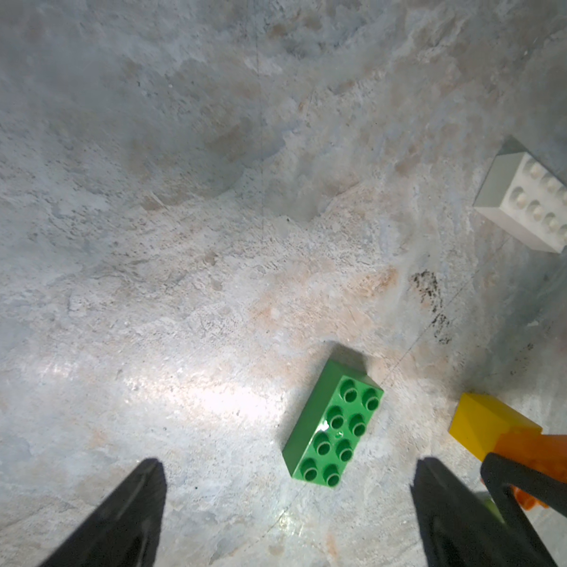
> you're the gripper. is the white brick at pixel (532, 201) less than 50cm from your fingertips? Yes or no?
yes
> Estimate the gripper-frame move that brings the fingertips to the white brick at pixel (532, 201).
right by 14.2cm; up by 4.7cm; forward by 12.5cm
